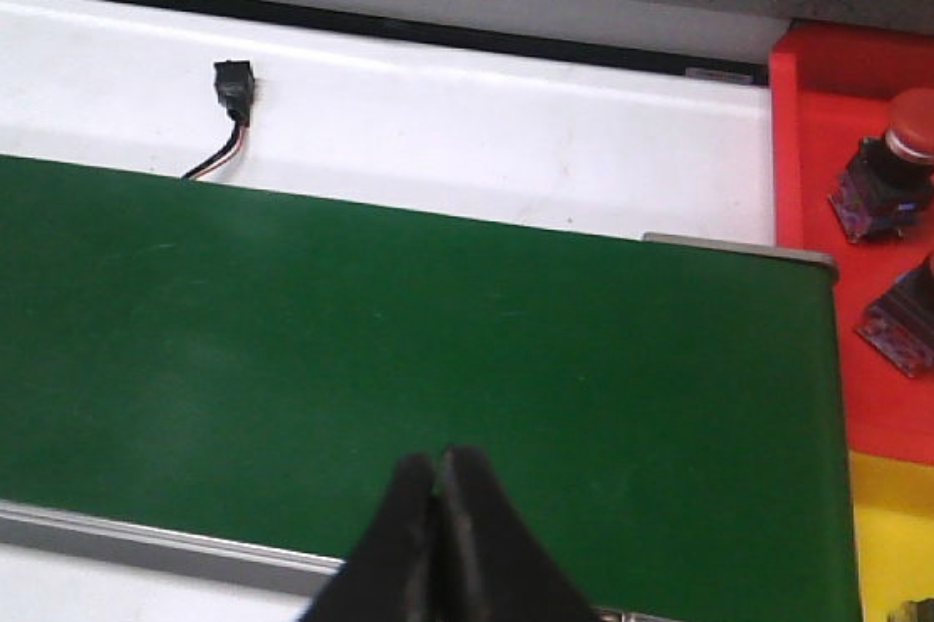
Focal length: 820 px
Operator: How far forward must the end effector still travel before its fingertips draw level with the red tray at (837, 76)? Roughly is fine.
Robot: approximately 0.38m
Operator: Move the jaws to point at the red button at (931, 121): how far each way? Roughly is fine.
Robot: 0.21m right and 0.01m up
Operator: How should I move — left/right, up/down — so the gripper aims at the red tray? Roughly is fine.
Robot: 0.22m right and 0.02m up
